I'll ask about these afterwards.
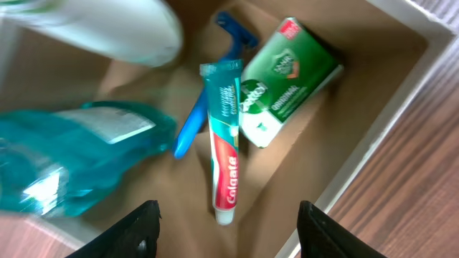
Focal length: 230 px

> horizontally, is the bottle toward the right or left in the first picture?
left
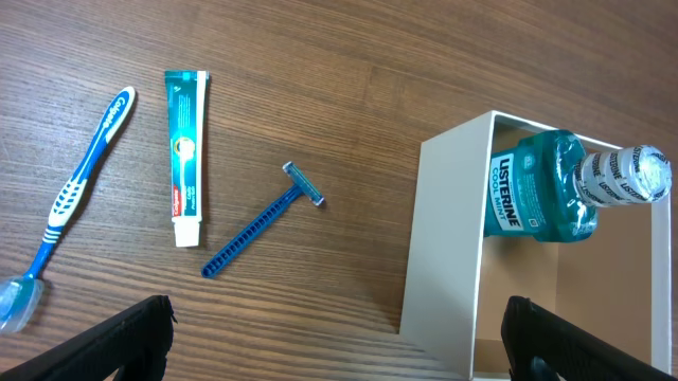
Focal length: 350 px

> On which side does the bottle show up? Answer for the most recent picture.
right
